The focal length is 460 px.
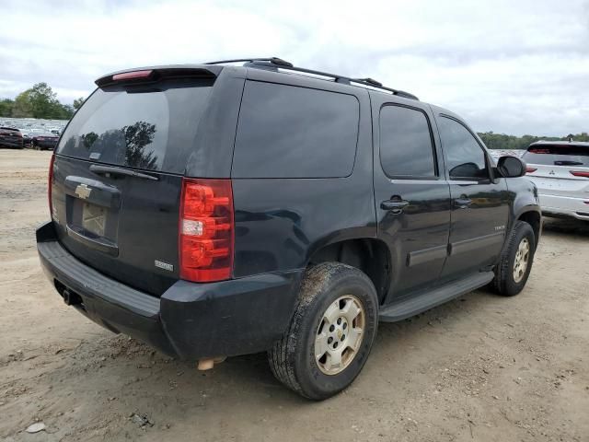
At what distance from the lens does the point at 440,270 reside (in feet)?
12.1

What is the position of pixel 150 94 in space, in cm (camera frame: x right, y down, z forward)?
(-82, -72, 263)

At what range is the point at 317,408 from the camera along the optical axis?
279 cm

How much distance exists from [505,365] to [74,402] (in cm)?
295

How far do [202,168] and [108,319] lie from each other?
3.28ft

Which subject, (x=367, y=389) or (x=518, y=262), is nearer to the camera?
(x=367, y=389)

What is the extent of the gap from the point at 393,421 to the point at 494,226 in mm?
2334

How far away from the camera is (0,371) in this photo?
9.89ft

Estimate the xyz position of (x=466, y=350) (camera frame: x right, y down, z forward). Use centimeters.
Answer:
(135, 102, 366)

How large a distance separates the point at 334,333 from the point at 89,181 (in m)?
1.71

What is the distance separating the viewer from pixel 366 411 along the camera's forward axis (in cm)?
278

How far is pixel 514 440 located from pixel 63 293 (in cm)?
276

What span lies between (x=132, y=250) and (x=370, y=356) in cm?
196

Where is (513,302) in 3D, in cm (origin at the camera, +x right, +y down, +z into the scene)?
(229, 85, 485)

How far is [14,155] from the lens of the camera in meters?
23.3

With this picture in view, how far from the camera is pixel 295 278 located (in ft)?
8.16

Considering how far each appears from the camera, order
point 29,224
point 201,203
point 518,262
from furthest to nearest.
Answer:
point 29,224 > point 518,262 > point 201,203

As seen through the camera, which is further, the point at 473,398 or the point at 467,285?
the point at 467,285

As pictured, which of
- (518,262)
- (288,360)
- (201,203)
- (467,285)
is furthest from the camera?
(518,262)

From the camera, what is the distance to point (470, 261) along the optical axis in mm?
4113

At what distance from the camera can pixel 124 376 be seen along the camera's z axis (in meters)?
3.04

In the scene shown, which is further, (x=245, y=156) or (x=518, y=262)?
(x=518, y=262)

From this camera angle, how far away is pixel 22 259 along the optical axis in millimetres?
5355
